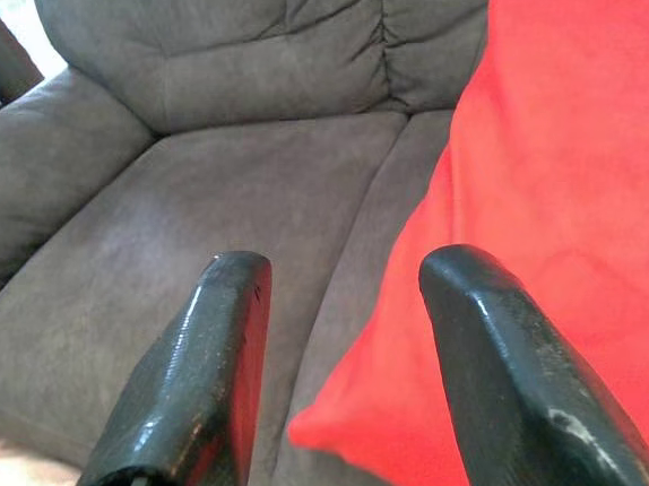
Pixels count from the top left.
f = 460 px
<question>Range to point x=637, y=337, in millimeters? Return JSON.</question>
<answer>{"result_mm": 207}</answer>
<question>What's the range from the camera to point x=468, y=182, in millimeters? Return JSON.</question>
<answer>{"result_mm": 311}</answer>
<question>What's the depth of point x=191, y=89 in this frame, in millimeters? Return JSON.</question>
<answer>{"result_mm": 755}</answer>
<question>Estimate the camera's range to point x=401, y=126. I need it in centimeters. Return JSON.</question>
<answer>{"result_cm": 63.0}</answer>
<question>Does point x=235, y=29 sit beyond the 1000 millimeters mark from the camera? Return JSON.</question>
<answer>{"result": false}</answer>
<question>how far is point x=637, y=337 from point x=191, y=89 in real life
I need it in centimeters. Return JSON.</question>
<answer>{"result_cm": 72.2}</answer>
